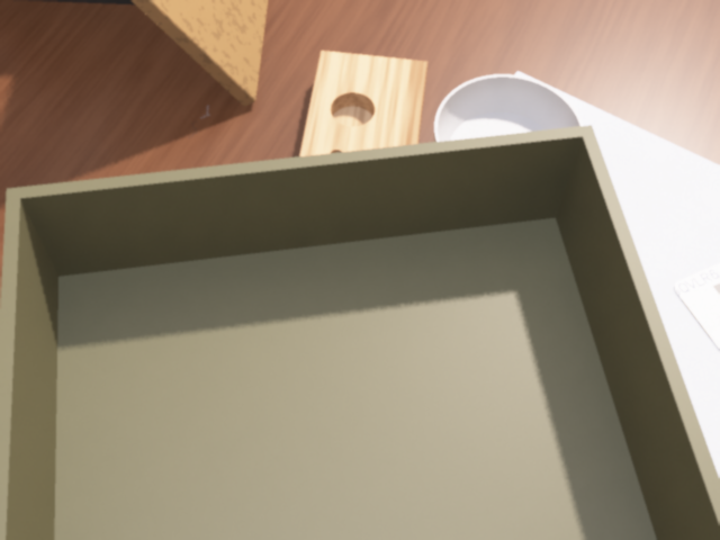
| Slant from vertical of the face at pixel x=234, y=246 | 0 deg |
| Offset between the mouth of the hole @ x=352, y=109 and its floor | 0.9 centimeters |
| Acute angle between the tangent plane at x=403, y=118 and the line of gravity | 90 deg |
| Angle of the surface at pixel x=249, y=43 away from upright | 33 deg |
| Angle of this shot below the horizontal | 58 deg |
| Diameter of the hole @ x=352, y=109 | 1.9 centimeters |
